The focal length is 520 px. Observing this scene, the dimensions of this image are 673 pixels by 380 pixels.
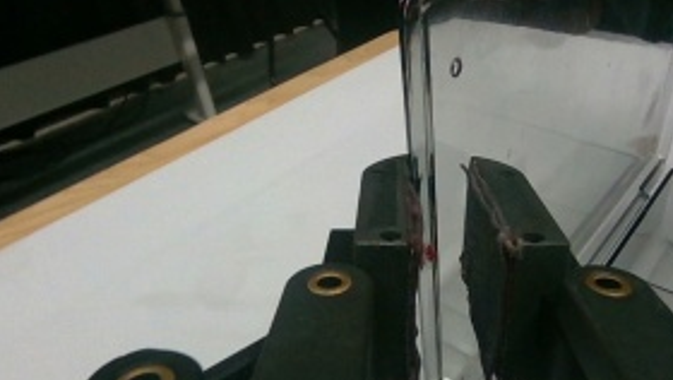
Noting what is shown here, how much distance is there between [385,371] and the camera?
0.262 feet

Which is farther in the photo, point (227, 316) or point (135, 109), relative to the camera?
point (135, 109)

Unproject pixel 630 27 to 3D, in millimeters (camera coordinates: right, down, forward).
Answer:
(99, -55, 165)

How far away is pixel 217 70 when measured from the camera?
2.373m

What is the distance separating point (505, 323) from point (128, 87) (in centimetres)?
229.5

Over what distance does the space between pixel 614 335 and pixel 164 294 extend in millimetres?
262

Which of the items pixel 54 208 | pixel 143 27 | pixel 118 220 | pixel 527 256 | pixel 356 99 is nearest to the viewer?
pixel 527 256

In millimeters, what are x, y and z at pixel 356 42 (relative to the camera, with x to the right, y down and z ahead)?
(65, -437, 1543)

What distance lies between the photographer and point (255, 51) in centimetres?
250.5

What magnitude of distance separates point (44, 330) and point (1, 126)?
1506mm

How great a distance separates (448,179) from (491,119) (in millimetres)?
19

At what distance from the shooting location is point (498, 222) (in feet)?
0.257

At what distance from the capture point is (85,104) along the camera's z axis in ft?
6.936

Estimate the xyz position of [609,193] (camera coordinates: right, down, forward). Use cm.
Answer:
(10.9, 0.1, 19.9)

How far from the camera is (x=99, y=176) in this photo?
0.437m

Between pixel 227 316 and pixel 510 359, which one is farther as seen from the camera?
pixel 227 316

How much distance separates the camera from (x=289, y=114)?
448 mm

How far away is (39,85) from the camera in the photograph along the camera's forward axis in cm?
156.2

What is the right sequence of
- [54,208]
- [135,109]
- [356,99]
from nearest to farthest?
[54,208] → [356,99] → [135,109]

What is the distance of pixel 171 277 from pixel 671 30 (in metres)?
0.270

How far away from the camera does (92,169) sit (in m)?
1.780

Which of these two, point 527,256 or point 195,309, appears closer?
point 527,256

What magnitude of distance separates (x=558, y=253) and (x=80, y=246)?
0.324 meters
